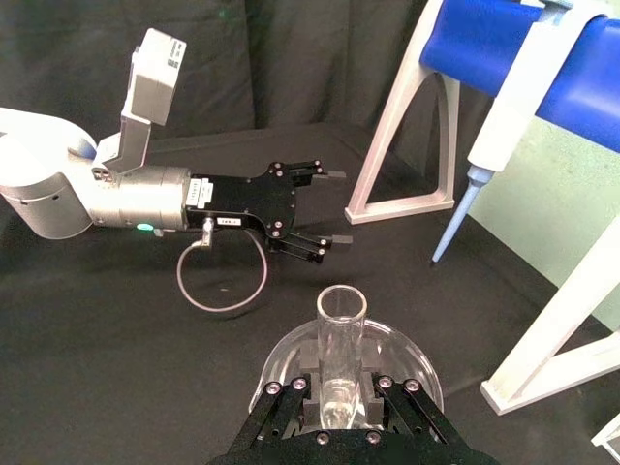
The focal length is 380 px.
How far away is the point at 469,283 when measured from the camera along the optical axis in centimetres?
44.0

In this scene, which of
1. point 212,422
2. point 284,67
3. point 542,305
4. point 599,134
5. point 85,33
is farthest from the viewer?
point 284,67

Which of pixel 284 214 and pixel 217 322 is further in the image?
pixel 217 322

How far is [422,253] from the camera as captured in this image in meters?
0.48

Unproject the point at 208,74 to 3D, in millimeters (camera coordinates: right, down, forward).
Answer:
(-175, -278, 662)

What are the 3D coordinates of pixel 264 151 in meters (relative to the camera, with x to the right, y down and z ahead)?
(-0.080, -0.147, 0.690)

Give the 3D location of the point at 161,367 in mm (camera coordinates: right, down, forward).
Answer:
(-131, 119, 336)

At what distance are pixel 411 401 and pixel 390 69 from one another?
72.9 cm

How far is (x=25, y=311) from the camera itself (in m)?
0.38

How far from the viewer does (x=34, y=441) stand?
28.5 centimetres

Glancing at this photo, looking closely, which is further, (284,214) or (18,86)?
(18,86)

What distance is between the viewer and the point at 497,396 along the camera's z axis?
0.31 metres

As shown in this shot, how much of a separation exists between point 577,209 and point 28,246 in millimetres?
864

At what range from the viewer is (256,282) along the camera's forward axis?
421 millimetres

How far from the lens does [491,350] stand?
368 mm

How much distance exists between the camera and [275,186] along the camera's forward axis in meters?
0.36

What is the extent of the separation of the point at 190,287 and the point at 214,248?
6.7cm

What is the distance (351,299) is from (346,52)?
26.65 inches

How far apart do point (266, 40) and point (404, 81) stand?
350 millimetres

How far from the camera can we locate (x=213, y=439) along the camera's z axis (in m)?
0.29

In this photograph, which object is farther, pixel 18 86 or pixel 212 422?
pixel 18 86

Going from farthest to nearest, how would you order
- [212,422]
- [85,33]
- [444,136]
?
[85,33] → [444,136] → [212,422]

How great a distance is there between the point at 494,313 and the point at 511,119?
8.56 inches
